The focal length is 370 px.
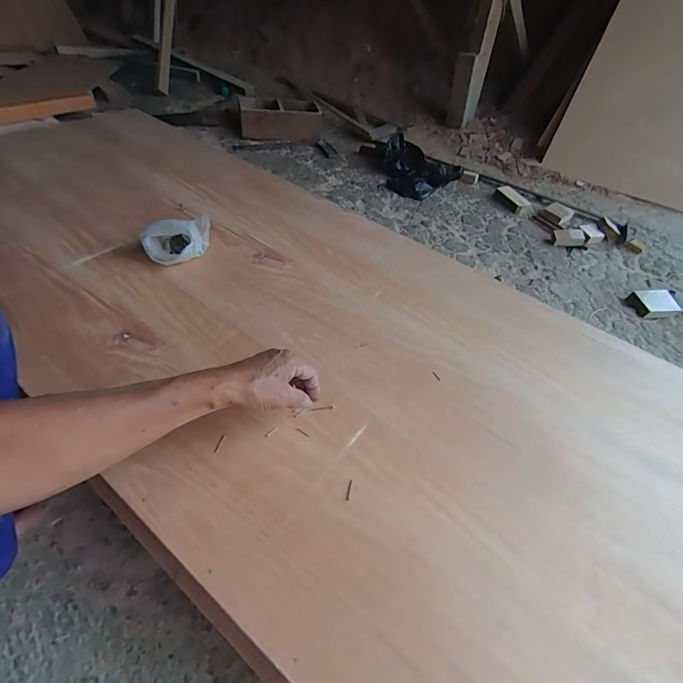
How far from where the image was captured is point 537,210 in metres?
1.24

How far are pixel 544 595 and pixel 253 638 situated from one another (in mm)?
315

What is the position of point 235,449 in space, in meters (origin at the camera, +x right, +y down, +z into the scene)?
(-0.140, 0.143, 0.493)

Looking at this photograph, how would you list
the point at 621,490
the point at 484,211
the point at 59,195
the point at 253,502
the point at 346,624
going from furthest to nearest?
the point at 484,211 > the point at 59,195 > the point at 621,490 > the point at 253,502 > the point at 346,624

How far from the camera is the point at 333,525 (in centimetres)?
44.3

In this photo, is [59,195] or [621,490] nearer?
[621,490]

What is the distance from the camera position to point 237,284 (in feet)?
2.35

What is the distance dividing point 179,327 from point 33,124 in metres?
1.02

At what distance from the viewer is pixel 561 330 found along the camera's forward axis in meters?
0.70

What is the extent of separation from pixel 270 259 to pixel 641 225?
1.27 meters

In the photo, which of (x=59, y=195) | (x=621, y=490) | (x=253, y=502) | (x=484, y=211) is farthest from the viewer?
(x=484, y=211)

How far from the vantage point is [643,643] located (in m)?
0.39

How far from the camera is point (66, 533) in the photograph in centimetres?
49.7

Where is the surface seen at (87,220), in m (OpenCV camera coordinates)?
(-0.543, -0.259, 0.798)

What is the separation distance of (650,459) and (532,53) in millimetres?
1889

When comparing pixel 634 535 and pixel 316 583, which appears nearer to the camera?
pixel 316 583

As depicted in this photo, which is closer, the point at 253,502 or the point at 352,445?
the point at 253,502

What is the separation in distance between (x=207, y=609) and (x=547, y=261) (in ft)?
3.66

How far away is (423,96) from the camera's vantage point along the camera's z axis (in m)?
1.68

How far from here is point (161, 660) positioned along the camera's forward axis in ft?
1.38

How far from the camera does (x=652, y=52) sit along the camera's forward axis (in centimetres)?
123.1

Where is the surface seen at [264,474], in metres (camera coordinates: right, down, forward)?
(-0.098, 0.169, 0.476)

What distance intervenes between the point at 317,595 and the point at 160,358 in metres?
0.40
